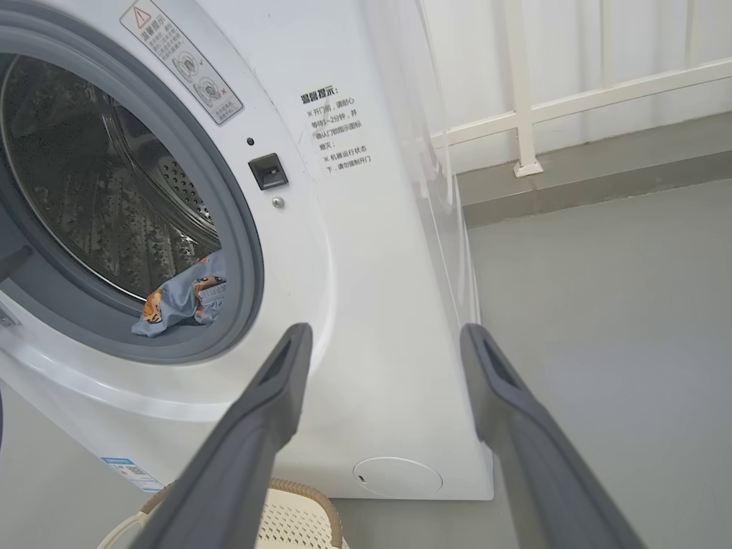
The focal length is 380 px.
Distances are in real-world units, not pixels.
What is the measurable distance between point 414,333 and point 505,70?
842 millimetres

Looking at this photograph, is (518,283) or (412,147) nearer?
(412,147)

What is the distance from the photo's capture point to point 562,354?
579 mm

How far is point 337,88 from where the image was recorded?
7.66 inches

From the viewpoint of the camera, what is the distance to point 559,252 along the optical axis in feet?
2.627

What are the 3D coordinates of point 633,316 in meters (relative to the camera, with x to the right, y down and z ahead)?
(0.438, 0.070, 0.595)

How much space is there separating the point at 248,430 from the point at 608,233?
3.067 ft

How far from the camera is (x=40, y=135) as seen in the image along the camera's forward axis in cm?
42.9

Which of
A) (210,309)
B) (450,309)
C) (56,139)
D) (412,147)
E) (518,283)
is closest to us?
(412,147)

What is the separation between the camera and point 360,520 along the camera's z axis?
0.465 meters

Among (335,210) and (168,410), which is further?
(168,410)

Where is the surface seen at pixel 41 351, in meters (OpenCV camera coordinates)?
(-0.370, 0.089, 0.421)

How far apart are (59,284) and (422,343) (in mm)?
389

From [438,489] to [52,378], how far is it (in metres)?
0.459

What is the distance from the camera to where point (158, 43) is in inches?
8.33

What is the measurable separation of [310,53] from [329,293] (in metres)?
0.162

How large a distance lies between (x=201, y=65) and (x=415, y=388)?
0.280 meters

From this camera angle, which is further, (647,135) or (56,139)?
(647,135)

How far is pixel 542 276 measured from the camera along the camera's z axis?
0.753m

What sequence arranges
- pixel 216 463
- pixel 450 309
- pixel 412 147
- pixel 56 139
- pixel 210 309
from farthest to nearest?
pixel 56 139 > pixel 210 309 > pixel 450 309 > pixel 412 147 > pixel 216 463

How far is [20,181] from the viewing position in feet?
1.228

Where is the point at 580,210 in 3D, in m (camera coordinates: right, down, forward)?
(0.540, -0.161, 0.919)

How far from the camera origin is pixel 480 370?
3.20 inches
